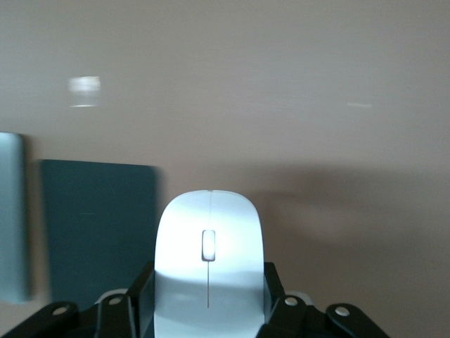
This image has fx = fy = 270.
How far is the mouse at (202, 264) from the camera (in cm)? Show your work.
Real span ≈ 5.5 cm
Edge pixels: (155, 264), (263, 264)
Span in pixels = 263 - 155 = 108 px
Depth = focal length * real span / span in pixels = 270 * 5.5 / 108 = 13.8 cm
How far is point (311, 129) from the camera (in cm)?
23.2
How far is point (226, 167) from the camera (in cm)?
25.6
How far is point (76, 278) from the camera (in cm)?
32.2
